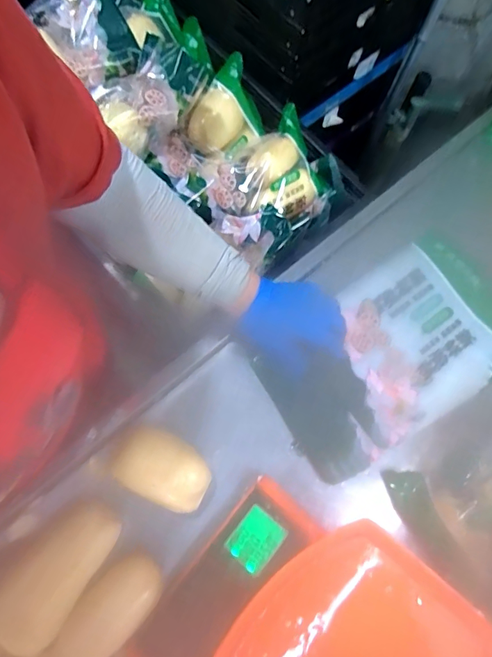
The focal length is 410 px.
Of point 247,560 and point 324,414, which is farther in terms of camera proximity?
point 324,414

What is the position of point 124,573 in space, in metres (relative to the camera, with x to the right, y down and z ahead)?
(-0.133, 0.269, 0.434)

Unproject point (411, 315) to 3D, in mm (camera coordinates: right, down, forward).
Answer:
(230, -16, 569)

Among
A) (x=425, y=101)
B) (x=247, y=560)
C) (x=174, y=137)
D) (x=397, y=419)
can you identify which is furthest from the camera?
(x=425, y=101)

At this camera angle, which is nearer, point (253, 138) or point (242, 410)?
point (242, 410)

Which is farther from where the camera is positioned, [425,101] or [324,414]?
[425,101]

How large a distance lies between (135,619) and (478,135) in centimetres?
87.2

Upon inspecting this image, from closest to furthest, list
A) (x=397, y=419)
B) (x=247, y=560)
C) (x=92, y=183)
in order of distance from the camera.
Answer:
(x=92, y=183)
(x=247, y=560)
(x=397, y=419)

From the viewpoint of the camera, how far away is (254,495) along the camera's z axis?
1.544 ft

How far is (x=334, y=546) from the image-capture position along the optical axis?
1.250ft

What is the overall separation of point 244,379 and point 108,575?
0.898 ft

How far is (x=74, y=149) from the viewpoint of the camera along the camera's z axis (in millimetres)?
316

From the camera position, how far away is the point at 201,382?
54.1 cm

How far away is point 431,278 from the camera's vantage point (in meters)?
0.58

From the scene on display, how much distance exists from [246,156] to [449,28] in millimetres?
520

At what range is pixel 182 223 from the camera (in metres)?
0.43

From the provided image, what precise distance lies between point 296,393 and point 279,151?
1.184 ft

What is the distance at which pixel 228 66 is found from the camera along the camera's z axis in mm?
679

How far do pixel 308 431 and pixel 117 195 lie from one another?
0.35 meters

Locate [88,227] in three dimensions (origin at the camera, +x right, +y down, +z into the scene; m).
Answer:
(-0.156, -0.098, 0.419)

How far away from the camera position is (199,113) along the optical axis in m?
0.67

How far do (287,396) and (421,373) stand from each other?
0.18 meters

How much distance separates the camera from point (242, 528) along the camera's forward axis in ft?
1.49
